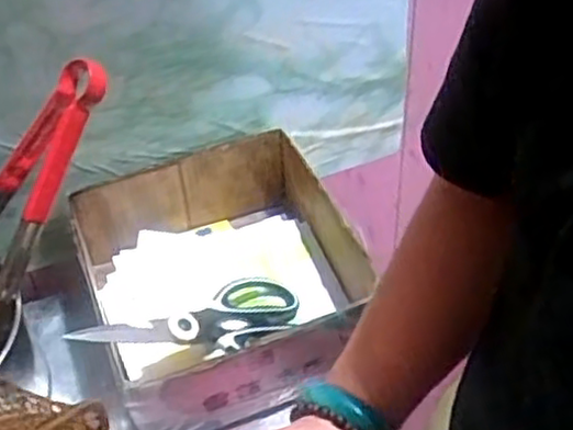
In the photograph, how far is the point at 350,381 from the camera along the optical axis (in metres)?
0.429

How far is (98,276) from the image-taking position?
708 millimetres

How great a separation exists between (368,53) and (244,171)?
15.5 cm

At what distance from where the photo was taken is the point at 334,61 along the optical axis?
0.676 metres

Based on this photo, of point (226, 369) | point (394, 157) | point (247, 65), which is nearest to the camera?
point (226, 369)

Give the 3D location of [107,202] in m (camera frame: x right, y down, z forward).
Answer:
(-0.161, -0.011, 0.673)

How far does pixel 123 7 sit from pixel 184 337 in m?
0.255

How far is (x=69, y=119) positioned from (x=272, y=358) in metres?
0.227

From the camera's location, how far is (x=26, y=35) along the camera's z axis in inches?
22.02

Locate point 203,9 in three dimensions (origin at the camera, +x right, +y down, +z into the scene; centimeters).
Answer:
(-6.5, -16.1, 59.3)

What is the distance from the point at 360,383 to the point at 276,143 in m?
0.324

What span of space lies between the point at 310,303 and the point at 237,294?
6.2cm

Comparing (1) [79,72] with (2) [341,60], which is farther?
(2) [341,60]

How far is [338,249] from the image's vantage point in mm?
668

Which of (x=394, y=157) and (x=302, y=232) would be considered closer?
(x=302, y=232)

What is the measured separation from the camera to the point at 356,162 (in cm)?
77.8

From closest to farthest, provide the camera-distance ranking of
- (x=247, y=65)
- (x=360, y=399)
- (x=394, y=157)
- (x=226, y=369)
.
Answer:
(x=360, y=399) < (x=226, y=369) < (x=247, y=65) < (x=394, y=157)

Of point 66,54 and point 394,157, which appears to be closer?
point 66,54

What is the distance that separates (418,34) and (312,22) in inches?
4.45

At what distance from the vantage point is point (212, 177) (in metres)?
0.703

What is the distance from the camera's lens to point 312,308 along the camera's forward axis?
64.8 cm

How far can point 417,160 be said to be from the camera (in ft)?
2.636

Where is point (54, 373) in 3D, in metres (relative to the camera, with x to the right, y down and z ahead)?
(-0.204, 0.139, 0.657)
